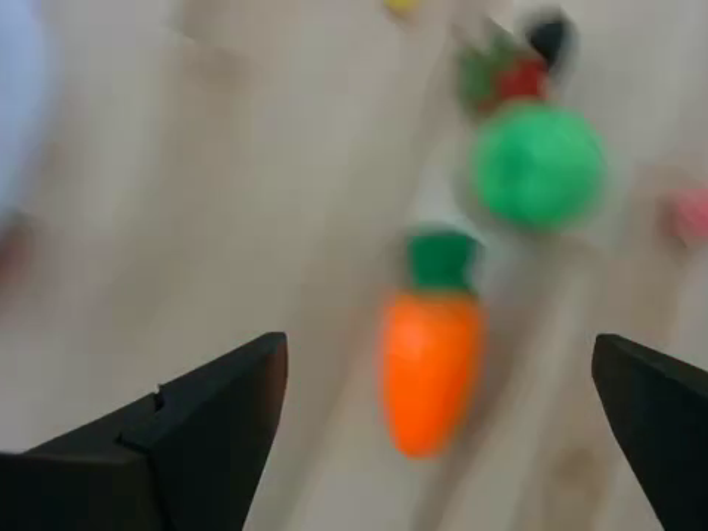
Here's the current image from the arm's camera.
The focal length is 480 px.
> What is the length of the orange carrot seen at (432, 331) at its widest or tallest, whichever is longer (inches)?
Roughly 3.6 in.
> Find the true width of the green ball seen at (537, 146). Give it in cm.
Roughly 5.2 cm.
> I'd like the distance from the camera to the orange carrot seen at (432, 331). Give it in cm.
Roughly 18.3 cm.
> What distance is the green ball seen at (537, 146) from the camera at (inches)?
Roughly 7.3 in.
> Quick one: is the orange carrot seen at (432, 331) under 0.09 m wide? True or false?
True.
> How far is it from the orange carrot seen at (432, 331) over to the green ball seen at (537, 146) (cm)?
Roughly 8.2 cm.
